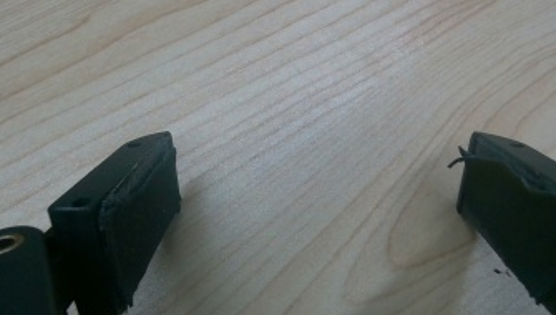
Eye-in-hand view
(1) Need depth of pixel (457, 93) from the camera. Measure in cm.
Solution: 11.6 centimetres
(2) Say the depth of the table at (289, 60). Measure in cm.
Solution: 12.4 centimetres
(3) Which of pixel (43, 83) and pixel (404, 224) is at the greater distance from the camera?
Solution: Pixel (43, 83)
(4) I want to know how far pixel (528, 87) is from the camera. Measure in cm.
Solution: 11.6 centimetres
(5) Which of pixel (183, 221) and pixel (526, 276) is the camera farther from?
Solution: Pixel (183, 221)
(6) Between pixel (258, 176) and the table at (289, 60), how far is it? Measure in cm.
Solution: 4.4 centimetres
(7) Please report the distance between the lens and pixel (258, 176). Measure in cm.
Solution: 10.8 centimetres
